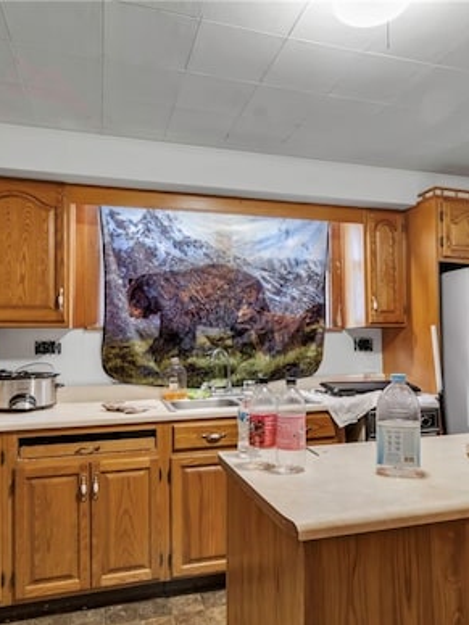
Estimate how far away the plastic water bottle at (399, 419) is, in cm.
124.1
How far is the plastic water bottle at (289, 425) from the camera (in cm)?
127.9
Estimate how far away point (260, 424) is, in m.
1.338
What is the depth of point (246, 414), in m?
1.436
